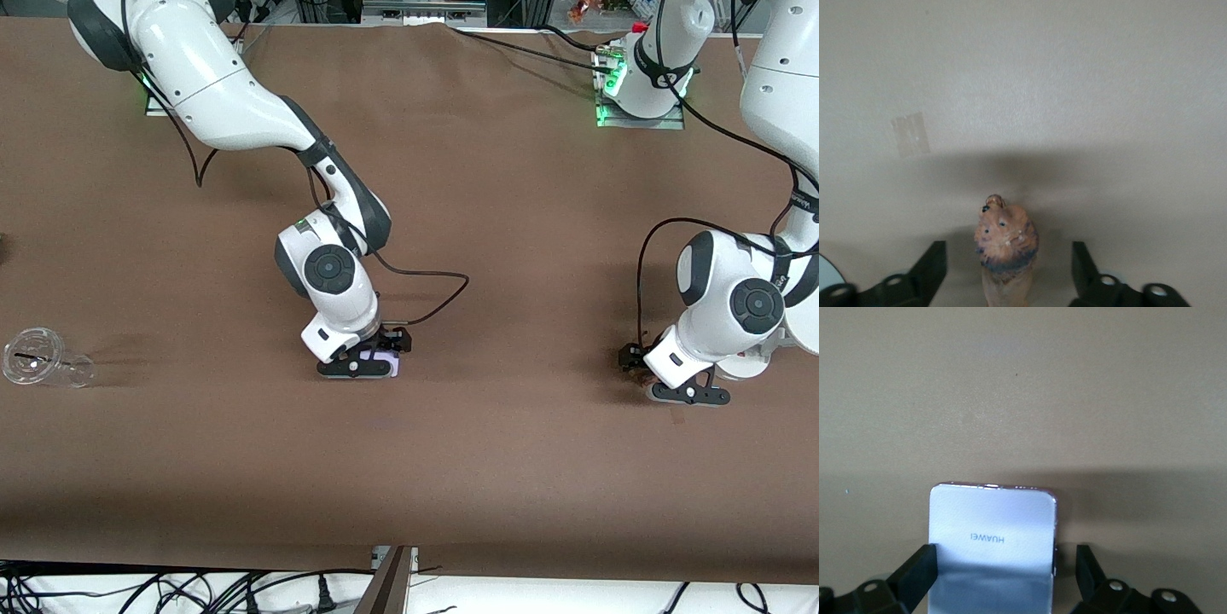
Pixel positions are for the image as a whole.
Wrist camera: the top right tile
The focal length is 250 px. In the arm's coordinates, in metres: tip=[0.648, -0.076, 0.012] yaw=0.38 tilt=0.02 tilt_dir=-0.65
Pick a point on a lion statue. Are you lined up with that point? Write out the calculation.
Lion statue: at (1007, 241)
Spot straight below the gripper: (1009, 250)
Error right in the image: about 0.002 m
Error up in the image: about 0.032 m
Image right, in the arm's axes = (cos(yaw), sin(yaw)) = (cos(0.38), sin(0.38)) = (0.929, 0.371)
Image up, in the arm's axes = (-sin(yaw), cos(yaw)) = (-0.371, 0.929)
Move = error right * image right + error up * image up = 0.002 * (0.929, 0.371) + 0.032 * (-0.371, 0.929) = (-0.010, 0.030) m
Goal = tip + move = (0.648, -0.076) + (-0.010, 0.030) = (0.638, -0.046) m
Length of the move = sqrt((-0.010)^2 + 0.030^2) = 0.032 m
Lined up (within 0.02 m)? 0.032 >= 0.02, so no
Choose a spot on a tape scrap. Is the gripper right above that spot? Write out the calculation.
Tape scrap: at (910, 134)
Spot straight below the gripper: (1009, 250)
Error right in the image: about -0.072 m
Error up in the image: about 0.077 m
Image right, in the arm's axes = (cos(yaw), sin(yaw)) = (cos(0.38), sin(0.38)) = (0.929, 0.371)
Image up, in the arm's axes = (-sin(yaw), cos(yaw)) = (-0.371, 0.929)
Move = error right * image right + error up * image up = -0.072 * (0.929, 0.371) + 0.077 * (-0.371, 0.929) = (-0.095, 0.045) m
Goal = tip + move = (0.648, -0.076) + (-0.095, 0.045) = (0.553, -0.031) m
Length of the move = sqrt((-0.095)^2 + 0.045^2) = 0.105 m
Lined up (within 0.02 m)? 0.105 >= 0.02, so no
